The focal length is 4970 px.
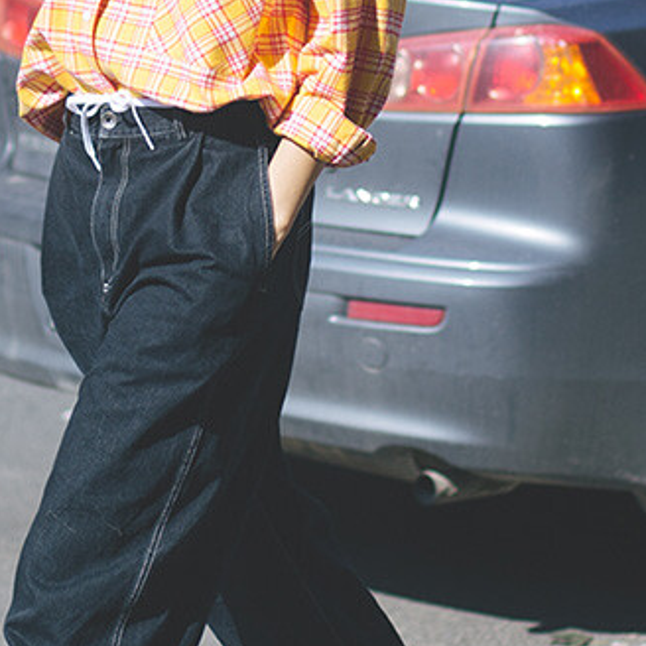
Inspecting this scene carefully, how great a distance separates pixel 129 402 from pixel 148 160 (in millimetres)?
278

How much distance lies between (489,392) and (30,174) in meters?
1.67

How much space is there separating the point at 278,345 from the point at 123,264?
23 cm

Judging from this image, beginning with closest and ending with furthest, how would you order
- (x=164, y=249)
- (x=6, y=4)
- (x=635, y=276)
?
1. (x=164, y=249)
2. (x=635, y=276)
3. (x=6, y=4)

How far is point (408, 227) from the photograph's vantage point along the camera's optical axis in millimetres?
8595

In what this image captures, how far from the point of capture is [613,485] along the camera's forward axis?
8.64 meters

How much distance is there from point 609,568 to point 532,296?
6.28 ft

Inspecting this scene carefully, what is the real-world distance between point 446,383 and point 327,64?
2.92 m

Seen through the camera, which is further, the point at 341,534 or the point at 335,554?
the point at 341,534

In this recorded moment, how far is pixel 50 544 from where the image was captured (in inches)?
220

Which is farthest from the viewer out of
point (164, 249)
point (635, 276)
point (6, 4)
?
point (6, 4)

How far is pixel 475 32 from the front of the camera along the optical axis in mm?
8476

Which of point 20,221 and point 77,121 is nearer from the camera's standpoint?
point 77,121

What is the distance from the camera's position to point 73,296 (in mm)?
5792

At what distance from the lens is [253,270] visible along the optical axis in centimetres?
557

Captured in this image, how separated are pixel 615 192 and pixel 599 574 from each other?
6.11ft

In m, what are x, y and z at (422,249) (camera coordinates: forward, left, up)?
(8.54, -0.17, 0.13)

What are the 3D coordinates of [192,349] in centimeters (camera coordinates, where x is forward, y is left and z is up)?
(555, 15, -3)

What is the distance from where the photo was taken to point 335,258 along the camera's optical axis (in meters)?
8.67

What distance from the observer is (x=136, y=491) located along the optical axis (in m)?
5.56

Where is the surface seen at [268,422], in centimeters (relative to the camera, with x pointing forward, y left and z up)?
(580, 6, -12)

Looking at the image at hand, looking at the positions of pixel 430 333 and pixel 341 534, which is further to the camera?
pixel 341 534

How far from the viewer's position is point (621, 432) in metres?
8.51
